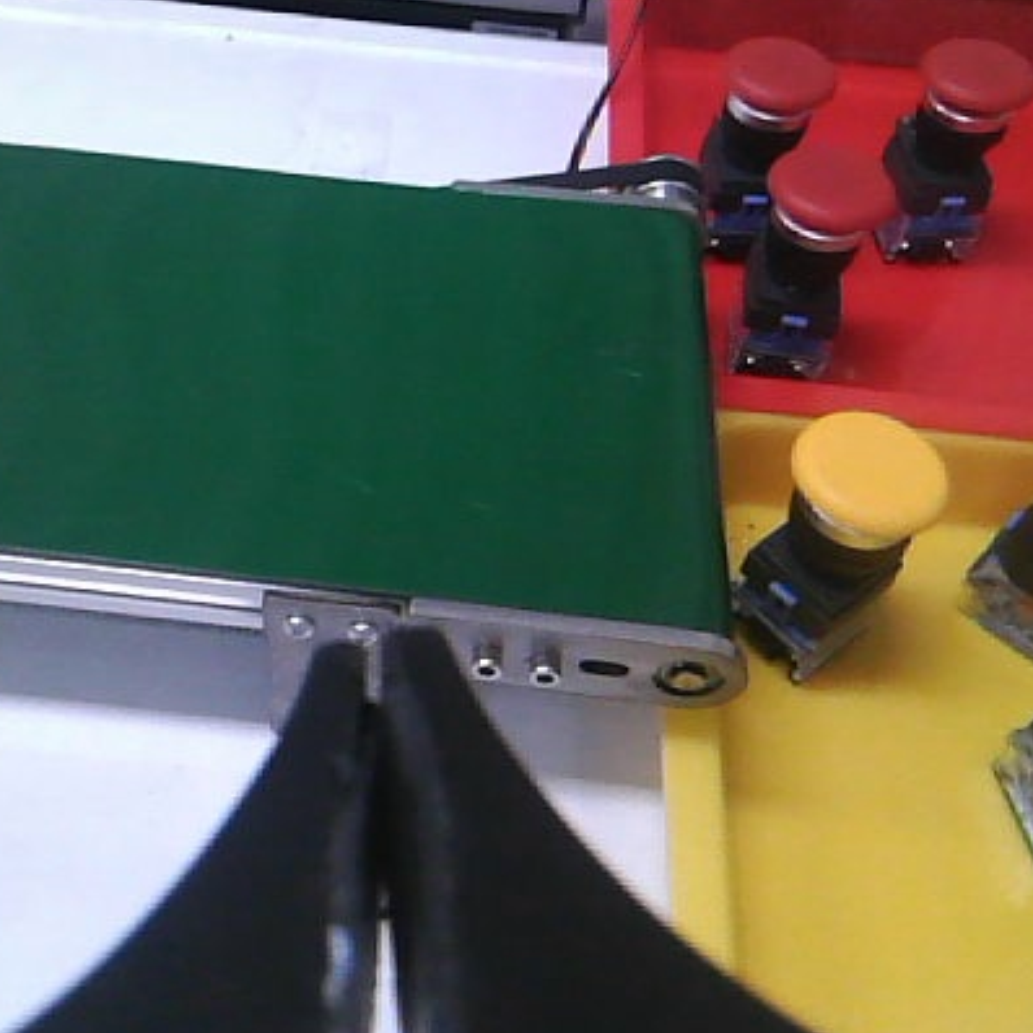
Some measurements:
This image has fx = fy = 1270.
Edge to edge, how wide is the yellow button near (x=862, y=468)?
Roughly 3.6 centimetres.
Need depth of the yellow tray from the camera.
Roughly 32.9 centimetres.
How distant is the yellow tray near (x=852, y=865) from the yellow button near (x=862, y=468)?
Roughly 10.3 centimetres.
